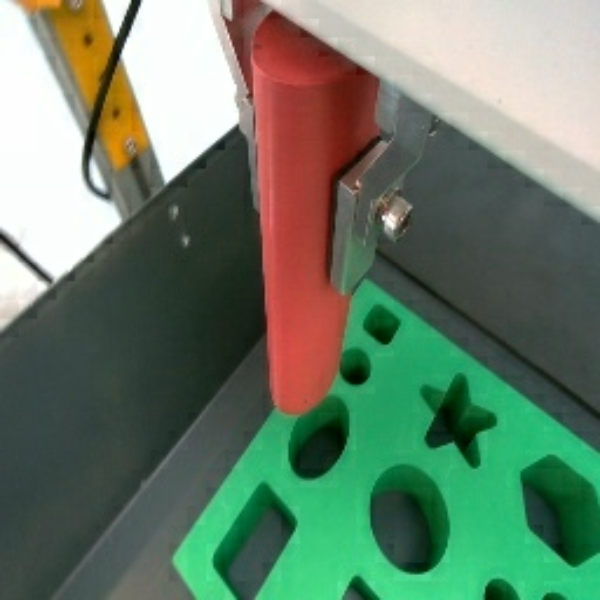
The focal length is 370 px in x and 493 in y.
### Please determine how far apart the spot at (561, 258) and the spot at (516, 294) are. (Unit: cm) Tell me briefly.
Somewhere around 4.1 cm.

### Please determine how far apart the spot at (99, 160) and the spot at (247, 430) are. (Unit: cm) Tell me briefly.
Somewhere around 20.9 cm.

### Please determine how far apart the spot at (355, 509) and the spot at (378, 212) are. (Unit: cm) Tell me briefly.
Somewhere around 18.2 cm.

### Find which of the spot at (378, 212) and the spot at (516, 294) lies farther from the camera. Tell me briefly.
The spot at (516, 294), it's more distant.

### Is the spot at (99, 160) farther from the camera than the spot at (355, 509), or is it the other way around? Tell me briefly.
The spot at (99, 160) is the more distant one.

